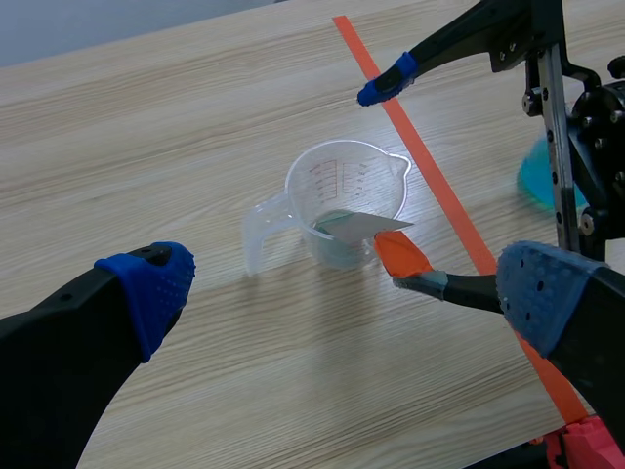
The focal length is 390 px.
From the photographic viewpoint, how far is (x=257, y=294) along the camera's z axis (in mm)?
350

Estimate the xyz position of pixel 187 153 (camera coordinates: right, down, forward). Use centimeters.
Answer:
(-14.3, -9.8, 42.7)

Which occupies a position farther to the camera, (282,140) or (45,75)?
(45,75)

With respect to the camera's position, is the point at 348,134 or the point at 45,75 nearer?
the point at 348,134

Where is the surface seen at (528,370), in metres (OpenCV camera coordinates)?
(0.175, 0.106, 0.312)

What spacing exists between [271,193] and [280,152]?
54mm

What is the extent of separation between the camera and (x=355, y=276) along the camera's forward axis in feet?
1.162

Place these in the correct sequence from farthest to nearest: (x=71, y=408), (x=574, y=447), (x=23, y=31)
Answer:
(x=23, y=31)
(x=574, y=447)
(x=71, y=408)

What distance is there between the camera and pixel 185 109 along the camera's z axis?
456 millimetres

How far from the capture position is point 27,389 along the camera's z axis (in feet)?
0.211

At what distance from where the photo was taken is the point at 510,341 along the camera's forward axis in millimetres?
323

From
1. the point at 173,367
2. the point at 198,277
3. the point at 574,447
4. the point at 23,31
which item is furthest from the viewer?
the point at 23,31

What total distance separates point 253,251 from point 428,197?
0.600ft

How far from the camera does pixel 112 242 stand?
0.380 m

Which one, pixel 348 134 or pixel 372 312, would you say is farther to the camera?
pixel 348 134

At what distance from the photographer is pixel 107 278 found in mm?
82

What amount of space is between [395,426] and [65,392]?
0.907 feet

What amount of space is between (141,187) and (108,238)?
65 mm

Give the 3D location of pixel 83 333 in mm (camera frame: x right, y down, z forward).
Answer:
(-46, 18, 75)

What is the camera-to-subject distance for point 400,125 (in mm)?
433

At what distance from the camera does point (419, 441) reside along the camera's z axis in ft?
0.960

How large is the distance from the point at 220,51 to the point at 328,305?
0.372 m

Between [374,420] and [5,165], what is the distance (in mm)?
474
